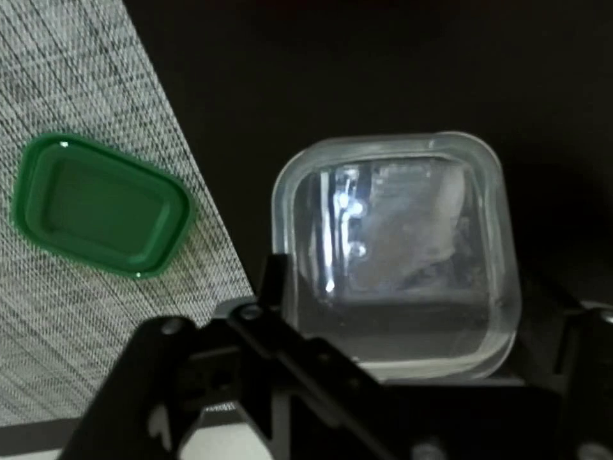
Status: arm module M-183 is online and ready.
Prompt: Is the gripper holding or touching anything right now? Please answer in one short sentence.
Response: The gripper's jaws are around a clear plastic container, though it's hard to tell if they are gripping it.

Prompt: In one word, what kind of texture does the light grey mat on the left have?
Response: Woven

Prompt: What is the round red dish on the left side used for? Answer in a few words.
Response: The dish there is green and rectangular.

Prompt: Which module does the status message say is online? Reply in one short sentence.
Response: The module online is M-183.

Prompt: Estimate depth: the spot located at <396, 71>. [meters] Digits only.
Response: 0.218

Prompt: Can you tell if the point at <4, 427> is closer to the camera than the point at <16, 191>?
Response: No

